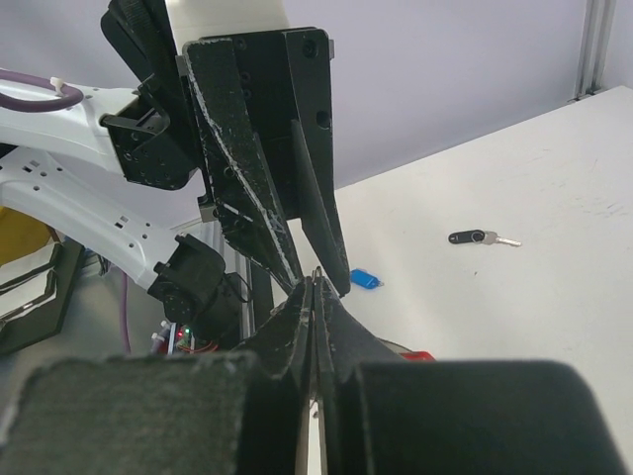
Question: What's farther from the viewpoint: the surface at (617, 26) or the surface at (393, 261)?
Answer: the surface at (617, 26)

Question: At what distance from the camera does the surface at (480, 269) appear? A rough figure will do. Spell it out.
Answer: forty-nine centimetres

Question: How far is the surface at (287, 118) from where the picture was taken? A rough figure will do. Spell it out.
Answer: eighteen centimetres

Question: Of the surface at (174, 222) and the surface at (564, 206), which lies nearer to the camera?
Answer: the surface at (564, 206)

